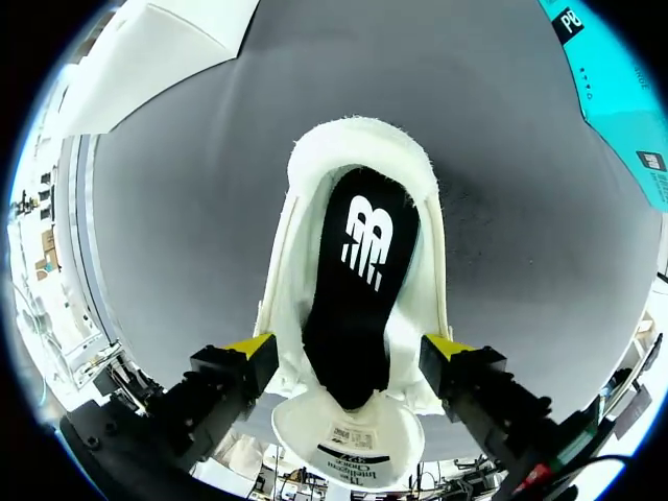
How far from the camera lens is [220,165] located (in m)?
0.170

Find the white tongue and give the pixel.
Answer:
[350, 445]

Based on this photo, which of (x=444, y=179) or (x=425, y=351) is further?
(x=444, y=179)

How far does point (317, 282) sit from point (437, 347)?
9.0 cm

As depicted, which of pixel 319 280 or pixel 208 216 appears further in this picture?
pixel 208 216

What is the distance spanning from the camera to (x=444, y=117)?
138 mm

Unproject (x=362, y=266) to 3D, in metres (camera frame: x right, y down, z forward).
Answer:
(0.008, 0.006, 0.141)

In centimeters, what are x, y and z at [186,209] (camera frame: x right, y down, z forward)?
(-18.0, -5.2, 18.8)

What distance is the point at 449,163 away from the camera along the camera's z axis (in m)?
0.149

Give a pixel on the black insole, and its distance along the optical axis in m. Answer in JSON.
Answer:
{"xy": [360, 282], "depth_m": 0.145}

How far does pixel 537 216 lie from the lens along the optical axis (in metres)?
0.148

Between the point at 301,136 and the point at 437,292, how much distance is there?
6.00 inches

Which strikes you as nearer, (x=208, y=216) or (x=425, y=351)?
(x=425, y=351)

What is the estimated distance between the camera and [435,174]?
0.504ft

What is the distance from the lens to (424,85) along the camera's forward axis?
130 millimetres

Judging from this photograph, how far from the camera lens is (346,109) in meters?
0.145

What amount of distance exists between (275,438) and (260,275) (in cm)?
39.7

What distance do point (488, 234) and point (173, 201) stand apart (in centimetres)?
32.7

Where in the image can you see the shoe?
(360, 157)

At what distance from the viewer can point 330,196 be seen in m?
0.130
